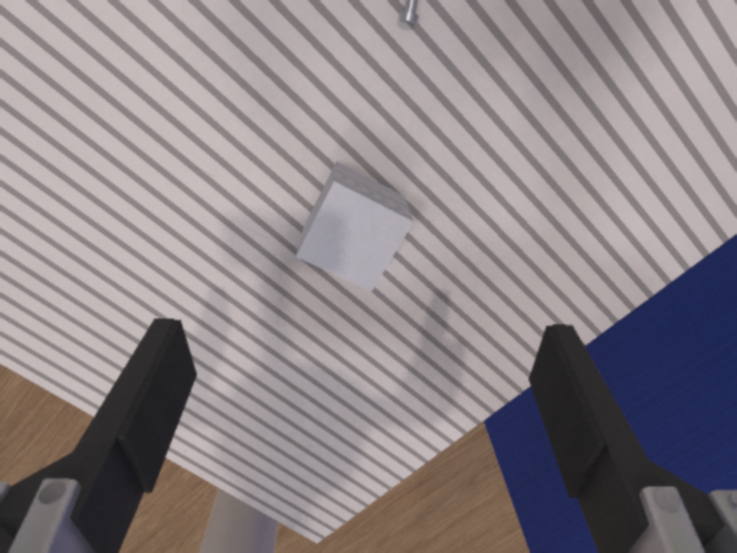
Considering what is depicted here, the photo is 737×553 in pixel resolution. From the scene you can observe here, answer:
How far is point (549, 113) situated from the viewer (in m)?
0.216

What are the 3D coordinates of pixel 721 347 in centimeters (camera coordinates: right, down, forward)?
(43.9, 8.9, 58.6)

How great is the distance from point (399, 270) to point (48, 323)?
19.2 centimetres

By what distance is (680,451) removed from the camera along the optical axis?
0.545 meters

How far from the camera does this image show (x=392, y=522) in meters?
1.705

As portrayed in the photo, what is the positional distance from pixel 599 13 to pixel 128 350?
285mm

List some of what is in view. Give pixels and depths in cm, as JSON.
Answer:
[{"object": "cube", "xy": [354, 228], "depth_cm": 19.8}]

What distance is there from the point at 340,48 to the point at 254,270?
0.114 m

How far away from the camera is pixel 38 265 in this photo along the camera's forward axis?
0.789ft

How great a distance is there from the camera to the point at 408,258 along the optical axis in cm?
24.6

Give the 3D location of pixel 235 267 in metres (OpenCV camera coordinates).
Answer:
(-0.069, -0.005, 0.245)

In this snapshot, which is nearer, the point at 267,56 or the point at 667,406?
the point at 267,56

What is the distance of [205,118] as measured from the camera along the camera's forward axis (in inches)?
8.35

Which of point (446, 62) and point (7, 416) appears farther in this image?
point (7, 416)

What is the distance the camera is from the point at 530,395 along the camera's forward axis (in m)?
0.771

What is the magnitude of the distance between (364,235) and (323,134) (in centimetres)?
5.4

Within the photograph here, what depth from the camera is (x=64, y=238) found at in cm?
23.5

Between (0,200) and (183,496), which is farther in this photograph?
(183,496)
